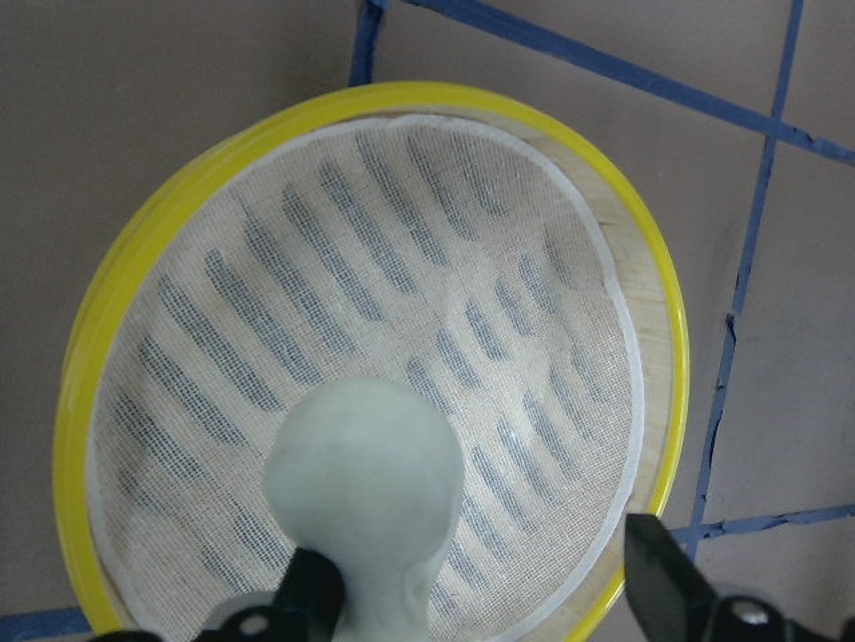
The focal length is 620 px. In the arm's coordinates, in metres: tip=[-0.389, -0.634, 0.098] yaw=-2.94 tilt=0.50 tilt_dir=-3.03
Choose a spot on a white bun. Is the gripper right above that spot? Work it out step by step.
White bun: at (369, 502)
Where the gripper would land: (437, 512)
Offset right in the image ≈ -0.022 m
Offset up in the image ≈ 0.009 m
Image right, in the arm's axes = (cos(yaw), sin(yaw)) = (cos(-2.94), sin(-2.94)) = (-0.980, -0.200)
Image up, in the arm's axes = (-sin(yaw), cos(yaw)) = (0.200, -0.980)
Move = offset right * image right + offset up * image up = -0.022 * (-0.980, -0.200) + 0.009 * (0.200, -0.980) = (0.023, -0.004) m
Goal = tip + move = (-0.389, -0.634) + (0.023, -0.004) = (-0.366, -0.638) m
Length of the move = sqrt(0.023^2 + (-0.004)^2) = 0.023 m
Lined up (within 0.02 m)? 0.023 >= 0.02, so no
